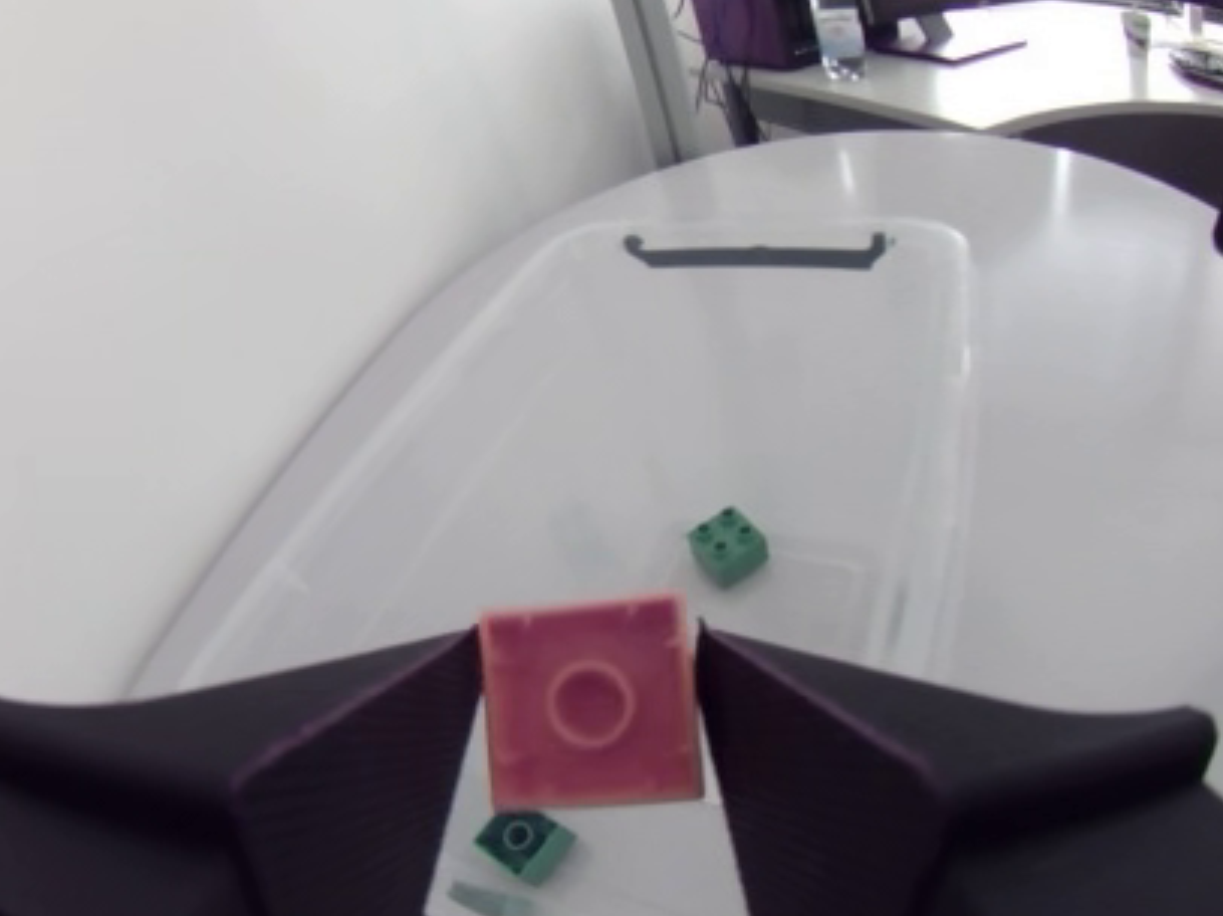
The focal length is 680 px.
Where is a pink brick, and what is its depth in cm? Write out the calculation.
Location: (585, 664)
Edges: (488, 713), (689, 696)
Span in the image = sqrt((689 - 488)^2 + (713 - 696)^2) = 202 px
Real span ≈ 3.0 cm
Distance from the camera = focal length * real span / span in the image = 680 * 3.0 / 202 = 10.1 cm
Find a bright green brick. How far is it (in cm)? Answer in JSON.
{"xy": [525, 842], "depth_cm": 25.9}
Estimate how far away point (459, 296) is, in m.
0.724
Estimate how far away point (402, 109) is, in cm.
67.9
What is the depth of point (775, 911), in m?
0.067
